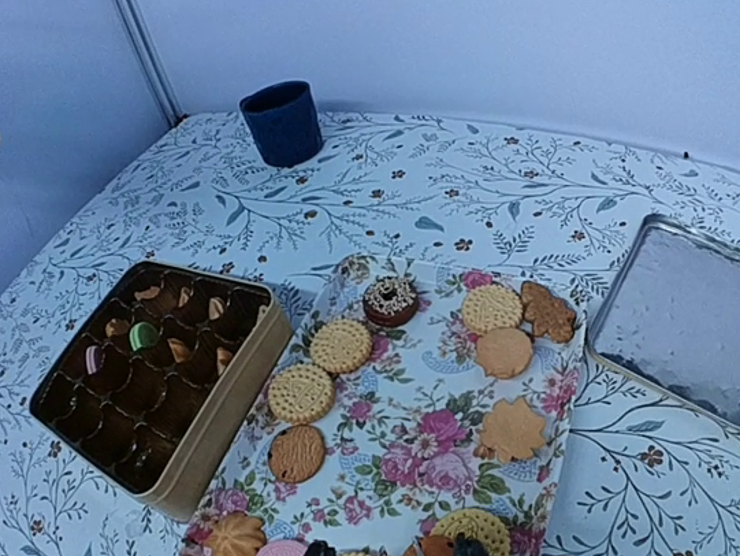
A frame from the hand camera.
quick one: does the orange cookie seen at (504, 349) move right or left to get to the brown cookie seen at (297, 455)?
Left.
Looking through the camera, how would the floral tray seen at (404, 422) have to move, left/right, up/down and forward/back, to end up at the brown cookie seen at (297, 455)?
71 millimetres left / 21 millimetres down / 11 millimetres back.
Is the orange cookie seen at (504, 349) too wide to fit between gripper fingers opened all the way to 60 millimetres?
No.
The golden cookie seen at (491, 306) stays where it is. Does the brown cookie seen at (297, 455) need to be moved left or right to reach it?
Right.
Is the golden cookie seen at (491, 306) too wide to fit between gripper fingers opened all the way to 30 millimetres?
Yes.
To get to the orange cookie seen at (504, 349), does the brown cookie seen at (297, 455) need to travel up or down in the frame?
Up.
